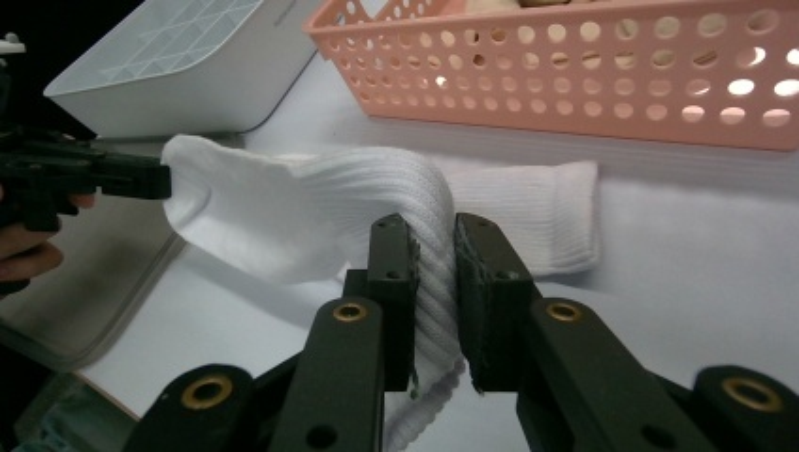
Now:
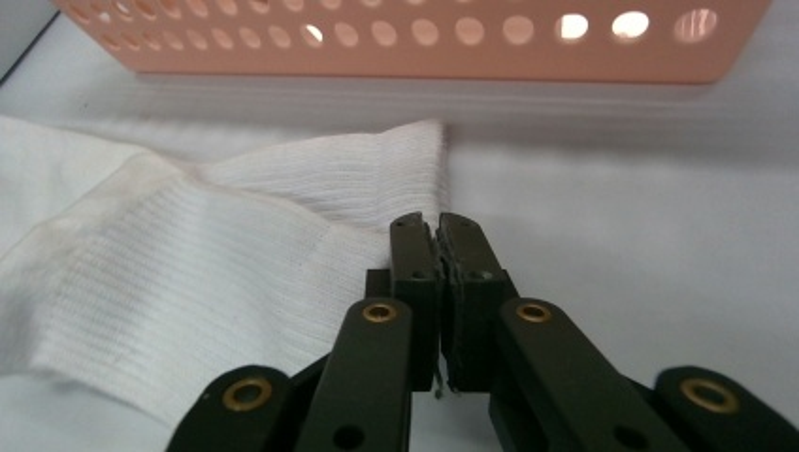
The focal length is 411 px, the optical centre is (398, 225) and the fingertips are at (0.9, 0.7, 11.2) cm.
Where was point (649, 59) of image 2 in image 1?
[744, 133]
